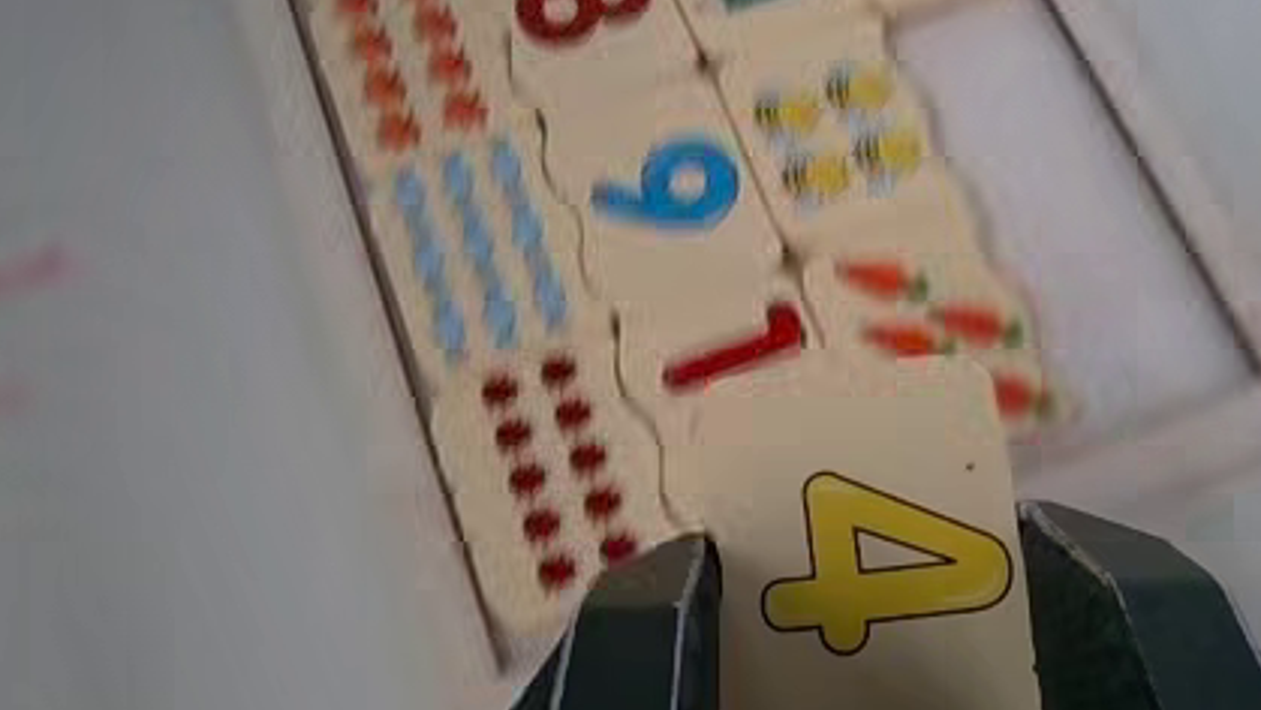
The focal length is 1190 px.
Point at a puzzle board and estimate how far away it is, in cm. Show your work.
Pixel: (747, 58)
Endpoints: (314, 251), (1105, 8)
Size in pixels = sqrt((1105 - 314)^2 + (251 - 8)^2) = 827 px
True size ≈ 12.7 cm
Depth = focal length * true size / size in pixels = 1190 * 12.7 / 827 = 18.3 cm
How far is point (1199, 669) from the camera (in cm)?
7.1
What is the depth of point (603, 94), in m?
0.178
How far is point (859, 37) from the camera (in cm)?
18.1
